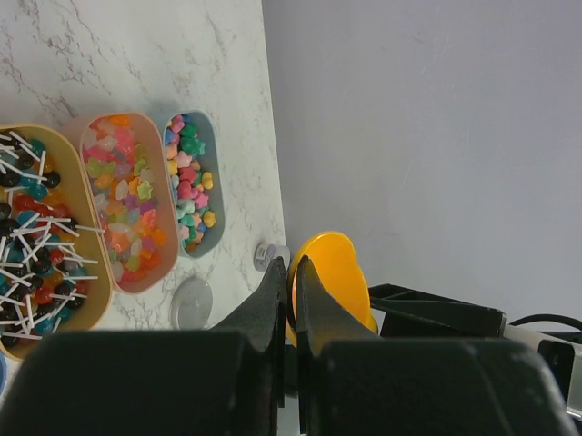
How far is the spot at pixel <344, 102> from me, looking through this camera? (Unit: cm)
Answer:
73.5 cm
Relative to the camera, is the spot at pixel <41, 174> nearer than the spot at pixel <153, 227>?
Answer:
yes
Which is at a greater distance from the camera, the spot at pixel <20, 277> or the spot at pixel <520, 162>?
Answer:
the spot at pixel <520, 162>
From the camera's point of view, how much farther is the spot at pixel <359, 239> than the spot at pixel <45, 332>? (Unit: cm)
Answer:
54.2 cm
I'm wondering how far the spot at pixel <520, 162> is from the spot at pixel <45, 332>. (Unit: cm)
Answer:
75.2 cm
Checking: how far is the spot at pixel <20, 277> from the spot at pixel <41, 174>? (Unit: cm)
Answer:
8.7 cm
